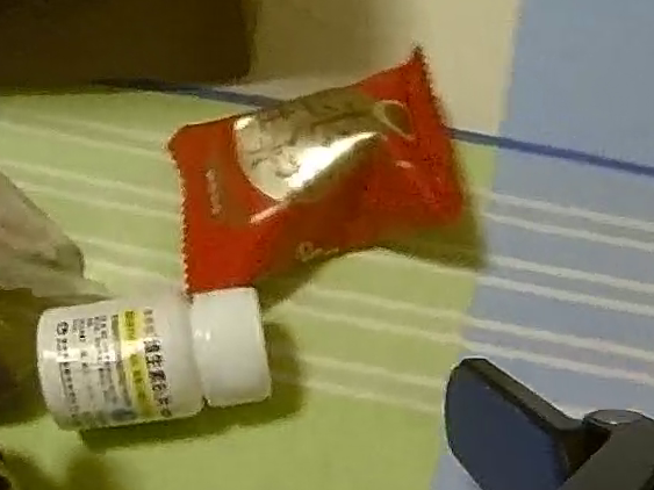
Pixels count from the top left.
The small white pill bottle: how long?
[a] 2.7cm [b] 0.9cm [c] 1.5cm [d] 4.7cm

[d] 4.7cm

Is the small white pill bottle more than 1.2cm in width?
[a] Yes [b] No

[a] Yes

